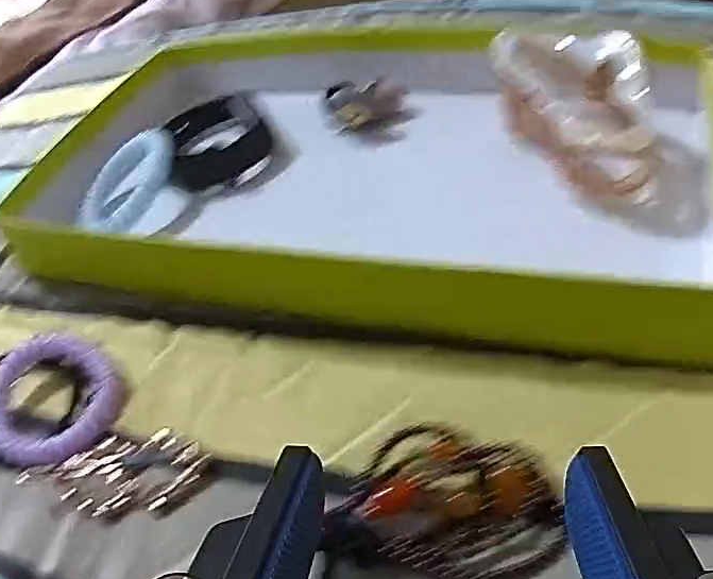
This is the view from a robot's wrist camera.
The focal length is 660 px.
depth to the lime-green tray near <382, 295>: 7.4 in
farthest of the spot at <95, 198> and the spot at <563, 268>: the spot at <95, 198>
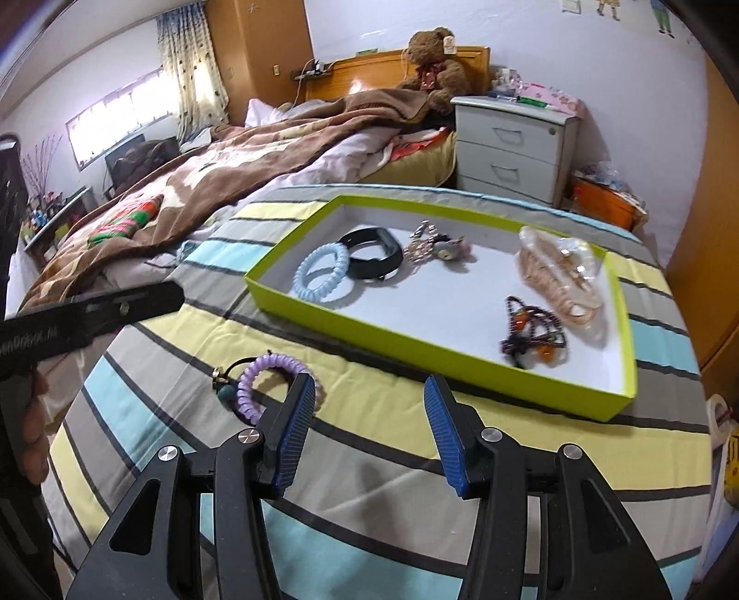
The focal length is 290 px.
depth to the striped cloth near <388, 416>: 6.1 in
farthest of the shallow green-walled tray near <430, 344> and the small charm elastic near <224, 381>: the small charm elastic
